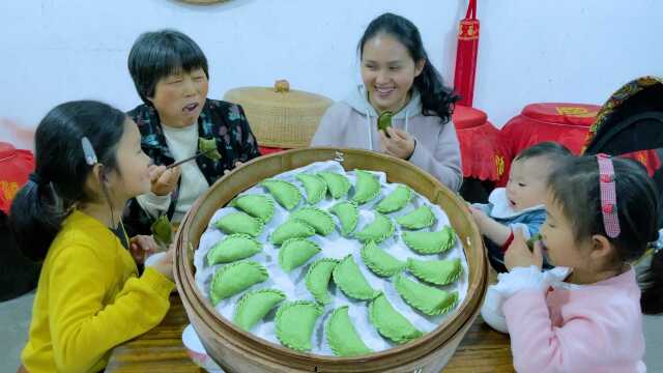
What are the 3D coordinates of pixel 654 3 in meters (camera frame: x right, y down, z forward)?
(1.95, -1.11, 2.93)

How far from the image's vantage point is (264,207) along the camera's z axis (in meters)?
1.11

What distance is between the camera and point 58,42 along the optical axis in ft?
8.85

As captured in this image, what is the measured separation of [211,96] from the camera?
294cm

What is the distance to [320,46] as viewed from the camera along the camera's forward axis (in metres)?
2.84

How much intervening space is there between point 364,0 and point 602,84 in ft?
5.40

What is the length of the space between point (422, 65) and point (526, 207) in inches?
20.9

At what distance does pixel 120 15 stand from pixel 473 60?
2013 millimetres

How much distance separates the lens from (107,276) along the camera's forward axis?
956 mm

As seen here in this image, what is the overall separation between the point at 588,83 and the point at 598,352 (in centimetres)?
278

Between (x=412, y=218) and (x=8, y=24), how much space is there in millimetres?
2644

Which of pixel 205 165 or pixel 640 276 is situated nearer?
pixel 640 276

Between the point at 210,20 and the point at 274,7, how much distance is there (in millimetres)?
362

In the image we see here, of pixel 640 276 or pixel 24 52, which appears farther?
pixel 24 52

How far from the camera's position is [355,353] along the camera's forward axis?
2.49ft

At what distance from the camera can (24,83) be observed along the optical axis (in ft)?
9.05

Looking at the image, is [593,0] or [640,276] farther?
[593,0]

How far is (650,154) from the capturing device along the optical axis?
1.27 metres

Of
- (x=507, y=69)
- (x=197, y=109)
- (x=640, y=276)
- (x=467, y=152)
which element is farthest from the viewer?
(x=507, y=69)

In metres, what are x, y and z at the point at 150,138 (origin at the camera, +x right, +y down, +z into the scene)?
(-0.54, -0.14, 1.44)

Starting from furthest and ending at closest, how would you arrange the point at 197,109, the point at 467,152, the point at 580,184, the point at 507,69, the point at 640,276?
the point at 507,69
the point at 467,152
the point at 197,109
the point at 640,276
the point at 580,184

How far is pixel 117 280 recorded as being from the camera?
101 centimetres

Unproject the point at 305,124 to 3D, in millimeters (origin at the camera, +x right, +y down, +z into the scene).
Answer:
(-123, -288, 2260)
